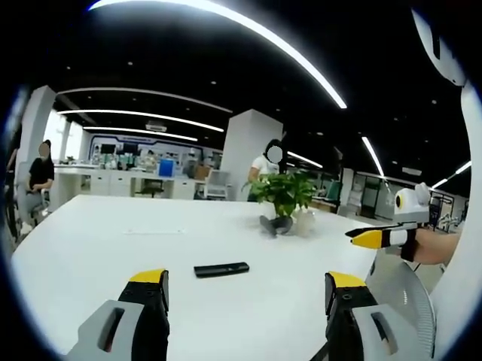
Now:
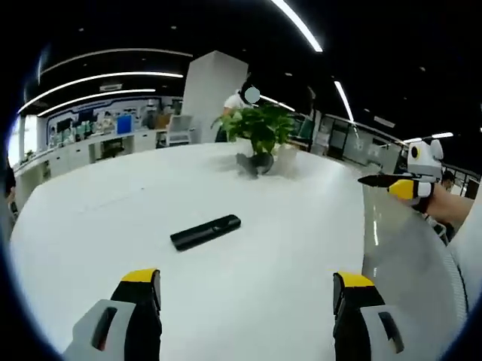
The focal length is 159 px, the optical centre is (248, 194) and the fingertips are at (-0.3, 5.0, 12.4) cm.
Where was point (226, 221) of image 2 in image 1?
[238, 266]
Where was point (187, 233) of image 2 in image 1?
[207, 267]
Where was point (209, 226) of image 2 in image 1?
[225, 267]
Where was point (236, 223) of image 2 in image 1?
[246, 268]
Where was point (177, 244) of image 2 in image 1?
[197, 273]
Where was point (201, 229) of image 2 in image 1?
[218, 267]
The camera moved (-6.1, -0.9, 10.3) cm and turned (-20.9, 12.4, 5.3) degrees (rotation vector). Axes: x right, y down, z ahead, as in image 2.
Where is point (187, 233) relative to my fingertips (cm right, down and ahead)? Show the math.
In image 1: (207, 267)
Lens distortion: too large to triangulate
Depth ≈ 27.4 cm
Right of the camera ≈ -11.4 cm
Down from the camera ≈ 7.3 cm
Offset = (right, down, depth) - fingertips = (-11.4, 7.3, 27.4) - (-0.3, 5.0, 12.4) = (-11.1, 2.3, 15.0) cm
If I closed now, would that point be between the fingertips? no
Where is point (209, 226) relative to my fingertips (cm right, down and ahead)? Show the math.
In image 1: (225, 267)
Lens distortion: too large to triangulate
Depth ≈ 30.1 cm
Right of the camera ≈ -7.6 cm
Down from the camera ≈ 6.4 cm
Offset = (right, down, depth) - fingertips = (-7.6, 6.4, 30.1) - (-0.3, 5.0, 12.4) = (-7.3, 1.4, 17.7) cm
If I closed now, would that point be between the fingertips? no
